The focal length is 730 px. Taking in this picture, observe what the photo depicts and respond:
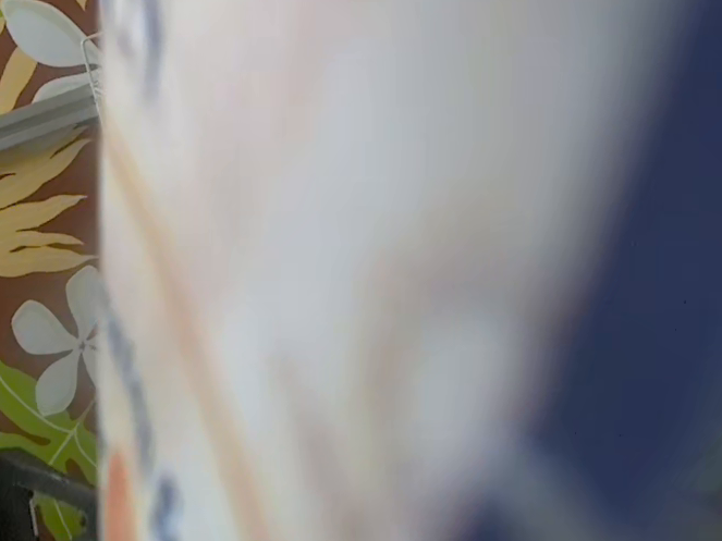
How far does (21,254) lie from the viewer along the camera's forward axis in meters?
0.67

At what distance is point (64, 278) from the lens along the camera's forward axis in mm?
700

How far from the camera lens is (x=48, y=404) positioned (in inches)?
28.00

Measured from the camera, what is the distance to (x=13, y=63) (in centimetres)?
63.1

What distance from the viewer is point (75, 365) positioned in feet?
2.37

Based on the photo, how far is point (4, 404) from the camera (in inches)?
27.00
